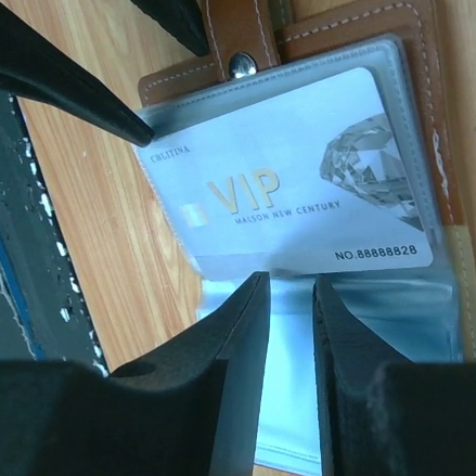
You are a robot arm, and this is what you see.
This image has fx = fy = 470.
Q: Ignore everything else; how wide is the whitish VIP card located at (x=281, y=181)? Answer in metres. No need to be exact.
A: 0.05 metres.
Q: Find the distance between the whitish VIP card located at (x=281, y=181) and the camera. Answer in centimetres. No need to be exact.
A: 13 centimetres.
